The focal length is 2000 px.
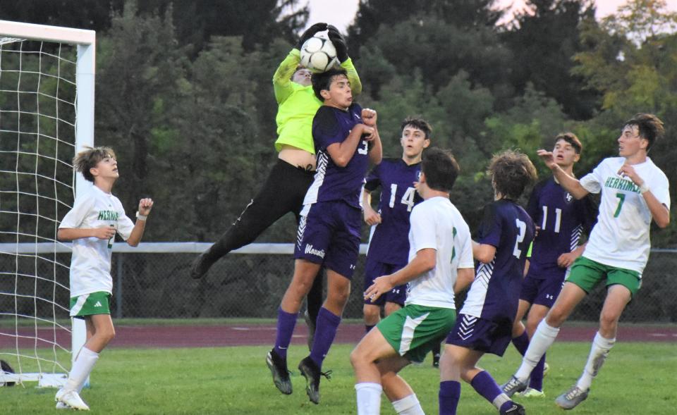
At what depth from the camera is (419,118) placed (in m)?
19.1

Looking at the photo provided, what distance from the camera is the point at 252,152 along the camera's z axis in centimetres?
5109

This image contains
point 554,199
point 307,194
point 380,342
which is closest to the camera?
point 380,342

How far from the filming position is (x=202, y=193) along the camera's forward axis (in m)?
49.1

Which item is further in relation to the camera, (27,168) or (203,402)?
(27,168)

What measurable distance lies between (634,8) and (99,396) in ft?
195

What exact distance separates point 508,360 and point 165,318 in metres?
16.0

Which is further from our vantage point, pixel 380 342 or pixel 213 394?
pixel 213 394

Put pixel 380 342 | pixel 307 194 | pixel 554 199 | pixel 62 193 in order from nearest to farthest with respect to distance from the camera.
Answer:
pixel 380 342 < pixel 307 194 < pixel 554 199 < pixel 62 193

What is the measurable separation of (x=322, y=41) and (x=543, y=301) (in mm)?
4625

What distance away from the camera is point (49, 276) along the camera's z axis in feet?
126

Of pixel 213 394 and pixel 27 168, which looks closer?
pixel 213 394

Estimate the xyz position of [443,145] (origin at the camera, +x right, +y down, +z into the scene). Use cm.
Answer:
(318, -189, 6069)

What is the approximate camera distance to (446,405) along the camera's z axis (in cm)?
1323

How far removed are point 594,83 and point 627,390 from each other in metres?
58.6

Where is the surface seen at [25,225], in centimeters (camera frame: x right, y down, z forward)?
(-675, 38, 4300)

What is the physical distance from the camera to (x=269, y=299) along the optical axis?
41437 millimetres

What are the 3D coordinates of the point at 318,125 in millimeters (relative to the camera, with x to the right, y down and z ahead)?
(-152, -618, 15086)

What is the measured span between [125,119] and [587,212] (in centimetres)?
2918

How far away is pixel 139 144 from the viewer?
47250 mm

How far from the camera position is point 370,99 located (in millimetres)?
65812

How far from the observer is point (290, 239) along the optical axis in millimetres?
45781

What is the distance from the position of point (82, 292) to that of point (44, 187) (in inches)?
1087
